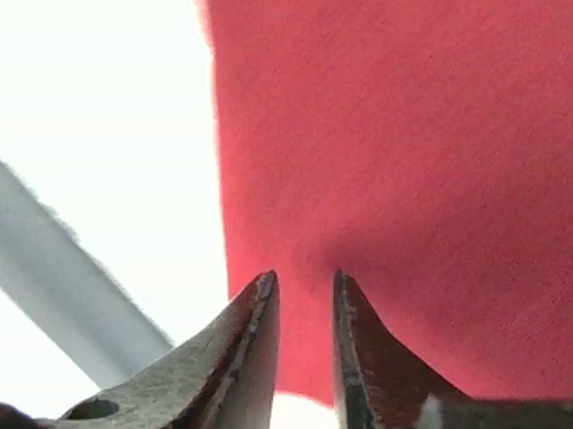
fingertip-to-cloth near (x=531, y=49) lateral offset - right: 4.4 cm
forward reach from the fingertips to the cloth - 2.2 cm
